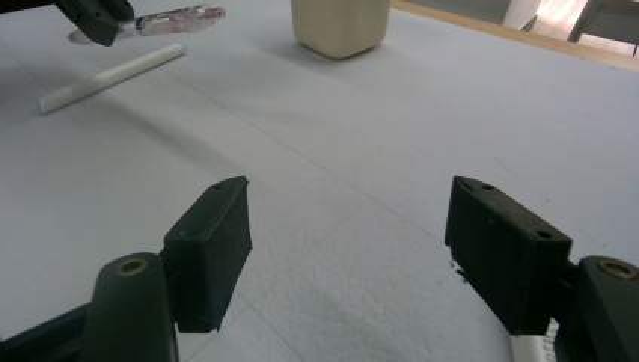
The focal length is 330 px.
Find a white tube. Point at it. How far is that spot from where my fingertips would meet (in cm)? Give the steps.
Where the fingertips would meet: at (344, 199), depth ≈ 11.2 cm
White tube: at (67, 94), depth ≈ 27.0 cm
Ahead = object depth - fingertip depth = 27.0 - 11.2 = 15.8 cm
Right of the fingertips ≈ -21.8 cm
Down from the fingertips ≈ -7.8 cm
Straight-line distance = √(ahead² + right² + down²) = √(15.8² + (-21.8)² + (-7.8)²) = 28.0 cm
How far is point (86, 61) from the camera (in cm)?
33.3
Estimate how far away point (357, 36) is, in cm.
31.3
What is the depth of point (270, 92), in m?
0.286
